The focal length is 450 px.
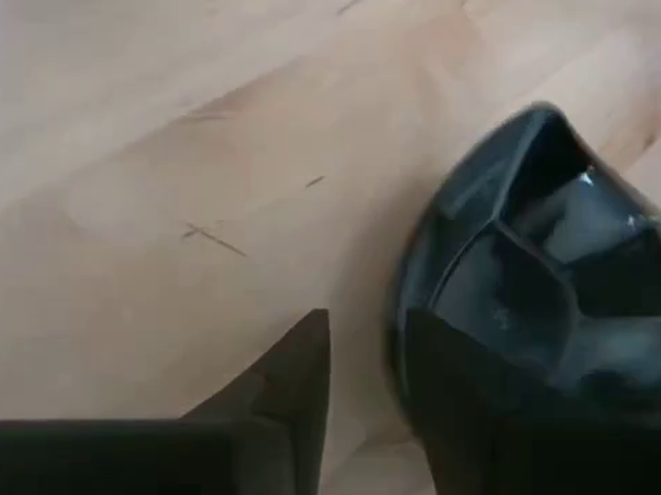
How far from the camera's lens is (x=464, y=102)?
5.56 inches

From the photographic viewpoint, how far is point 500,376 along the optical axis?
0.071 meters

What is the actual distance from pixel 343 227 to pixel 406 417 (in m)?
0.052

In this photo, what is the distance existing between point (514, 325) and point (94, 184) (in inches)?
4.28

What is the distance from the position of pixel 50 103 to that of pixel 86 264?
0.036m

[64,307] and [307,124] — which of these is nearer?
[64,307]

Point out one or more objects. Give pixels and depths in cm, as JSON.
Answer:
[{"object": "teardrop plate", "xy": [554, 275], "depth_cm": 11.7}]

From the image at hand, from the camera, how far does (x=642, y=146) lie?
0.173 m

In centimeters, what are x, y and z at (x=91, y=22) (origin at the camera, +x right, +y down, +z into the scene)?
(-5.5, -5.2, 10.2)

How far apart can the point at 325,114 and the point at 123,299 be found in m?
0.069

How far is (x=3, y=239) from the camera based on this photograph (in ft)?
0.290

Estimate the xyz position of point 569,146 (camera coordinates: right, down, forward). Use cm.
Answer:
(6.3, -2.7, 11.8)

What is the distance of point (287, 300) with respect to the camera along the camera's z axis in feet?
0.357

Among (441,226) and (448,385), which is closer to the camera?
(448,385)

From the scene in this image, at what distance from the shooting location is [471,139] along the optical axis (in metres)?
0.140

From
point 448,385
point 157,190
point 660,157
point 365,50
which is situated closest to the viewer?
point 448,385

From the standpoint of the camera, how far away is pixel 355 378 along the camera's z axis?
11.2 centimetres

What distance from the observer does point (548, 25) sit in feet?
0.535
